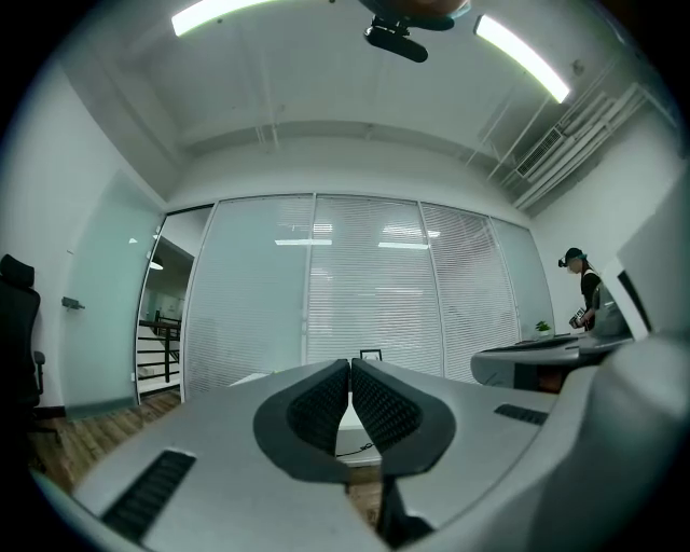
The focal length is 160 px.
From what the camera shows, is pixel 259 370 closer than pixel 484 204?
Yes

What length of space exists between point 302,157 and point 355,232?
1283 mm

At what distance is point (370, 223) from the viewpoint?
4.828 feet

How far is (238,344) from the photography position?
1065 mm

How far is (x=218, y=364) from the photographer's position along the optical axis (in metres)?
0.996

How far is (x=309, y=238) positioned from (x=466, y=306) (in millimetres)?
1526

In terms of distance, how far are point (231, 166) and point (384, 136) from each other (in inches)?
85.72

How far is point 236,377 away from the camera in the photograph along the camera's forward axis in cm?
98.4

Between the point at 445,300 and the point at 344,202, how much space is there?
1.321m

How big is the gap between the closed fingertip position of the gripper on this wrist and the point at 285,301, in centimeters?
119.7

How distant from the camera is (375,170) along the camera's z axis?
1702 millimetres

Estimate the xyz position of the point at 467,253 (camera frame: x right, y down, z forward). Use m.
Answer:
(1.233, -0.237, 1.439)

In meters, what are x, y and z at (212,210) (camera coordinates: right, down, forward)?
(-1.479, -0.732, 1.422)

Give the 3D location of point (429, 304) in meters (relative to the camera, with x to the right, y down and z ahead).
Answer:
(0.692, 0.232, 1.270)

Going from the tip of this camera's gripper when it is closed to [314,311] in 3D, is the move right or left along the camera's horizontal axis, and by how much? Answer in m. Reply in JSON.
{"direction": "left", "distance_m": 0.256}

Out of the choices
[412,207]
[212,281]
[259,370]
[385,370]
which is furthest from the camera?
[412,207]

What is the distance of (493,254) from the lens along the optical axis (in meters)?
1.465

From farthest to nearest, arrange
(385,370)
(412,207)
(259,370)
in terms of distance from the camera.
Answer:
1. (412,207)
2. (259,370)
3. (385,370)

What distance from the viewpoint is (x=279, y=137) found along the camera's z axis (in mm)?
1883

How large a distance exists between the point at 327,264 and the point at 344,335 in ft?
1.896

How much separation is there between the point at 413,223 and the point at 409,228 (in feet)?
0.264

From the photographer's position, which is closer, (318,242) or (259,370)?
(259,370)

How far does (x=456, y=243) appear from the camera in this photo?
4.819 feet

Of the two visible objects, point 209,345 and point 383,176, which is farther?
point 383,176

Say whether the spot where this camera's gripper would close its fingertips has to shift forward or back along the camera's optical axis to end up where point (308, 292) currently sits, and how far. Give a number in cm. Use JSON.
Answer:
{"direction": "forward", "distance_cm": 112.7}

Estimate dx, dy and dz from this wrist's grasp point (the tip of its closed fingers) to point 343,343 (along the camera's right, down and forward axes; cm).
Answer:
(-3.5, 43.6, 103.4)

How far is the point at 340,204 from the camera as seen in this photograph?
152.3 cm
